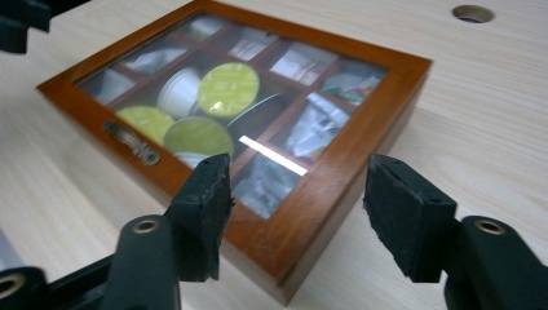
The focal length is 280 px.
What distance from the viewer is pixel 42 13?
0.807 ft

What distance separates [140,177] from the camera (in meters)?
0.177

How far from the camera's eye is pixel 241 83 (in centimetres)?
23.2

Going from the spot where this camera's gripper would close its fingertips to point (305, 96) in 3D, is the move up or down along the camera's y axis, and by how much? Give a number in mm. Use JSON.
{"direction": "up", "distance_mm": 51}

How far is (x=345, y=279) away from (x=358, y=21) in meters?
0.329

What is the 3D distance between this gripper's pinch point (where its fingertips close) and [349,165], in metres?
0.057

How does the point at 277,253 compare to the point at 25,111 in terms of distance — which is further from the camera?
the point at 25,111

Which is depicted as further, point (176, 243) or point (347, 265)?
point (347, 265)

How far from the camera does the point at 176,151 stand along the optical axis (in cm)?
18.7

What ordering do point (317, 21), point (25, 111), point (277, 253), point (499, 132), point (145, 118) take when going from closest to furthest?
point (277, 253), point (145, 118), point (499, 132), point (25, 111), point (317, 21)

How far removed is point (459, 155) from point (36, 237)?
344mm

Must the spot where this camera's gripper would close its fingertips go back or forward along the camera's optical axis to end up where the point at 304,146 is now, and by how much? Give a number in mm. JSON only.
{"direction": "forward", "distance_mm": 73}

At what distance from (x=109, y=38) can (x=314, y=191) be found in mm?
403

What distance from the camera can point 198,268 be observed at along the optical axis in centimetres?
6.9

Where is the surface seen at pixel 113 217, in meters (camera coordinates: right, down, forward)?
(-0.127, 0.050, 0.221)

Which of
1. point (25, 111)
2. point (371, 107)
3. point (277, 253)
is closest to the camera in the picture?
point (277, 253)

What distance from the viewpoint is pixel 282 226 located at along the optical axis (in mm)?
140

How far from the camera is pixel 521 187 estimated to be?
209 millimetres

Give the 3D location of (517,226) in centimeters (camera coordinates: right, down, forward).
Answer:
(16.8, 5.0, 19.2)

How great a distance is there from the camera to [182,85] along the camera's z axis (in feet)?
0.786

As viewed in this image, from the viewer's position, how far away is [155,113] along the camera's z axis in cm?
21.8

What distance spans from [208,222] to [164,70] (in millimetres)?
218

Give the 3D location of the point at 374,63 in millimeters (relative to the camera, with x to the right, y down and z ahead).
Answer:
(79, -71, 219)

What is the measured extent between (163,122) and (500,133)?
0.282m

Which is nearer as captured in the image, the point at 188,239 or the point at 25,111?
the point at 188,239

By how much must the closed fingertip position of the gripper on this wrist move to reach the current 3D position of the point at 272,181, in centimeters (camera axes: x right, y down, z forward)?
(-1.0, 1.0, 5.7)

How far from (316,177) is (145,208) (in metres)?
0.146
